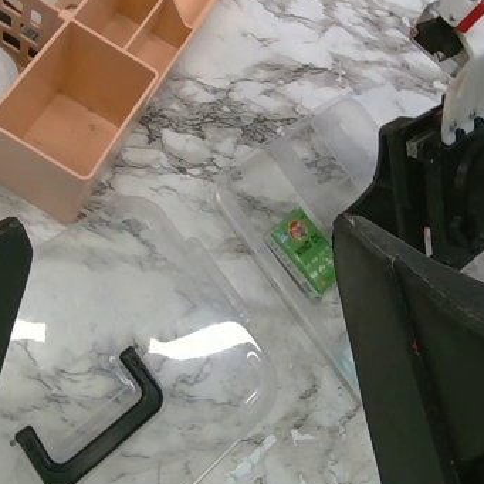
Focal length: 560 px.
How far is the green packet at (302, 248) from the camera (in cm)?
39.2
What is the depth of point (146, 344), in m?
0.358
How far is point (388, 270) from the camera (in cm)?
10.7
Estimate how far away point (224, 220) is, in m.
0.408
